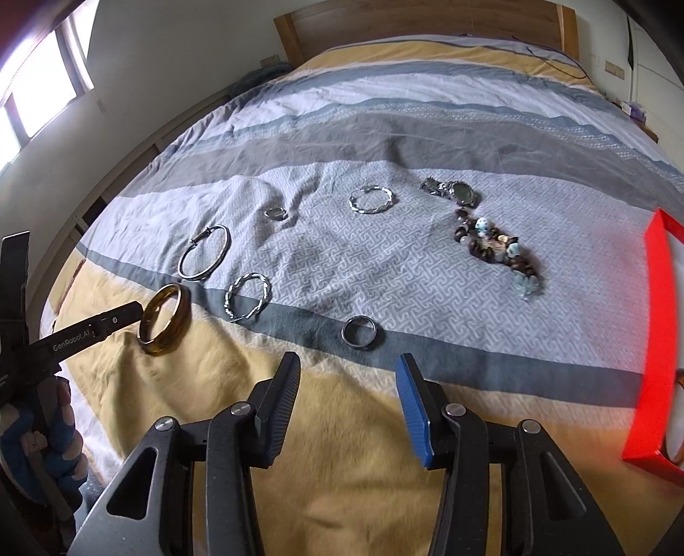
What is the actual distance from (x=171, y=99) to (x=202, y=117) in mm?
293

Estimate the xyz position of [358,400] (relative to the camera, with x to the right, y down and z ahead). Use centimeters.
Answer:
(0.5, 5.7, 13.1)

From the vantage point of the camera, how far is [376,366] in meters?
0.141

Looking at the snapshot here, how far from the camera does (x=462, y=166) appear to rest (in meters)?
0.225

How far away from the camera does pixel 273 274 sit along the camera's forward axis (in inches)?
7.67

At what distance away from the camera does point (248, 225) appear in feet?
0.793

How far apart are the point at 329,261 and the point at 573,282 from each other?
0.180 meters

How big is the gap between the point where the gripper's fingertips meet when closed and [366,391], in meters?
0.019

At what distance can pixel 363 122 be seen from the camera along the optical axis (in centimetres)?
33.2

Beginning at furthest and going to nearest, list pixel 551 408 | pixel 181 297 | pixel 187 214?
pixel 187 214
pixel 181 297
pixel 551 408

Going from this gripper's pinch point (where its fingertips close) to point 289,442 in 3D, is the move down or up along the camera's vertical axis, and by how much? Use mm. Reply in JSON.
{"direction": "down", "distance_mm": 44}

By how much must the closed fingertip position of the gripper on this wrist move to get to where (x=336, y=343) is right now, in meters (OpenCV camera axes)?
(-0.008, -0.006, 0.024)

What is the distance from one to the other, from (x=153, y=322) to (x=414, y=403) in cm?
25.0

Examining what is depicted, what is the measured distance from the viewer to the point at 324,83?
701 millimetres

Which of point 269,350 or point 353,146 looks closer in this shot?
point 269,350

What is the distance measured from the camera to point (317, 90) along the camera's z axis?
0.606 meters

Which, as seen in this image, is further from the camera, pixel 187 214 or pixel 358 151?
pixel 187 214

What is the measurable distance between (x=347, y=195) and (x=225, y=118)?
0.878 meters

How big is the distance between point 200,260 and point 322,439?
0.691 feet

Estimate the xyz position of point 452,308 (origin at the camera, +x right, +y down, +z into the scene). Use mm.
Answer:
(62, 10, 150)

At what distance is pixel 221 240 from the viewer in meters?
0.245

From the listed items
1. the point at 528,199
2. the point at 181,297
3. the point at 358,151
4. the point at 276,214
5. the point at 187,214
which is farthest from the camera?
the point at 187,214

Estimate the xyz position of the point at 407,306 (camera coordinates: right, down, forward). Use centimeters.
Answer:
(3.6, 0.9, 15.8)

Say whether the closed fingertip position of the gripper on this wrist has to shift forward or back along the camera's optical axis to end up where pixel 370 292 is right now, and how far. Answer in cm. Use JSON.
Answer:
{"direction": "forward", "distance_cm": 3.9}

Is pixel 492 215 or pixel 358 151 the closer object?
pixel 492 215

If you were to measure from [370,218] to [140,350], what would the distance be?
0.243 meters

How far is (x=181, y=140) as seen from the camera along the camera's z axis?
67.0 cm
